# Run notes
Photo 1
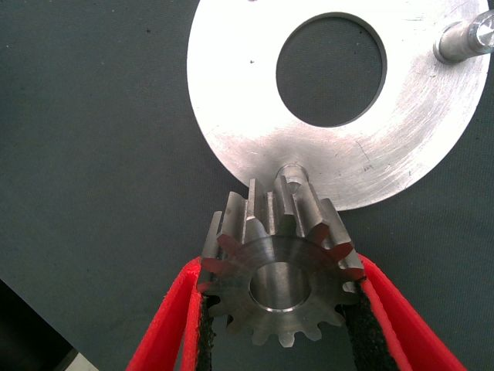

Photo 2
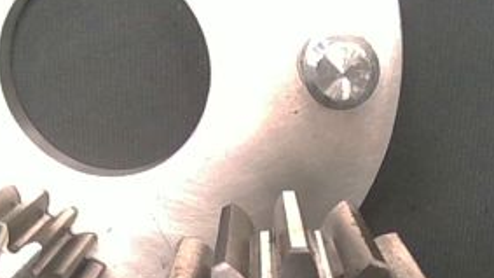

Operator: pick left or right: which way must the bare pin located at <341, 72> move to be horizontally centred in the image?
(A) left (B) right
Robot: (A)
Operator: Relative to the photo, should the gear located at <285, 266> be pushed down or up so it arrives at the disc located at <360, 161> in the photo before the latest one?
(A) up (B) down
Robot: (A)
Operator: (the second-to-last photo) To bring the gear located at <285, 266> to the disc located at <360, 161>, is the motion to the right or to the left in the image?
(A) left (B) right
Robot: (B)
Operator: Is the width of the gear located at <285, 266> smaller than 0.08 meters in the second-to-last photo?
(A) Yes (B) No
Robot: (A)
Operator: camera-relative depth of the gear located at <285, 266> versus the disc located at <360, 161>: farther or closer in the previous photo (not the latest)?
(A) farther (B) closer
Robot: (B)
